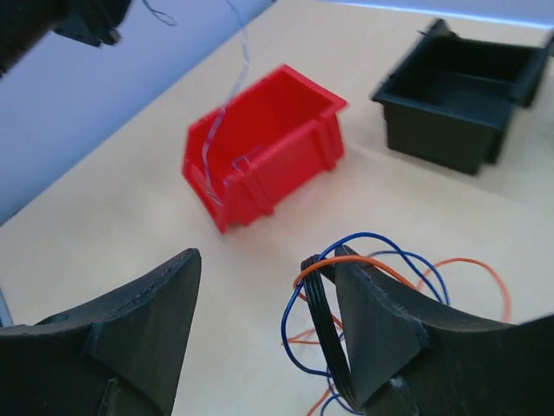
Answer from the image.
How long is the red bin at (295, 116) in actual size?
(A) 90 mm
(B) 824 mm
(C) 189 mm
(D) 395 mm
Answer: (C) 189 mm
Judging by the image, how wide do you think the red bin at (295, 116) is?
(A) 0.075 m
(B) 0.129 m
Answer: (B) 0.129 m
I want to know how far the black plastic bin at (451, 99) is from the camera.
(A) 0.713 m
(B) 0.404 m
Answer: (B) 0.404 m
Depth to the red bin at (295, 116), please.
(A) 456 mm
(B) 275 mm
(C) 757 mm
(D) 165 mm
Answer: (A) 456 mm
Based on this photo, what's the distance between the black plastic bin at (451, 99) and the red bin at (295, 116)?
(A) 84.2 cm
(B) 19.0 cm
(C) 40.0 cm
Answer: (B) 19.0 cm
